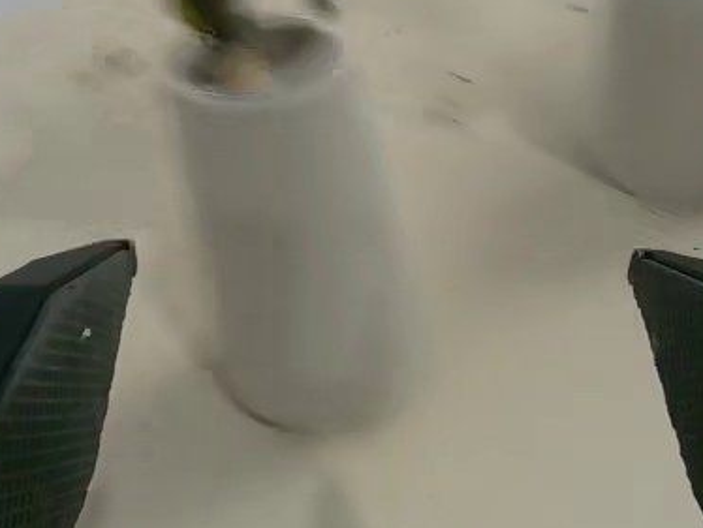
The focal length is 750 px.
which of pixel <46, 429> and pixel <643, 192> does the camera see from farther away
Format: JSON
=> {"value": "pixel <643, 192>"}
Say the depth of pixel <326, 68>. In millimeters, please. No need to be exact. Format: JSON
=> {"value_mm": 209}
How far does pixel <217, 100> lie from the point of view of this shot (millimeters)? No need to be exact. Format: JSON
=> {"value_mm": 204}
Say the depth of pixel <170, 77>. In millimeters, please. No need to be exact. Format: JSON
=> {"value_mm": 210}
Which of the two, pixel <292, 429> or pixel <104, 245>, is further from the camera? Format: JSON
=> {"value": "pixel <292, 429>"}
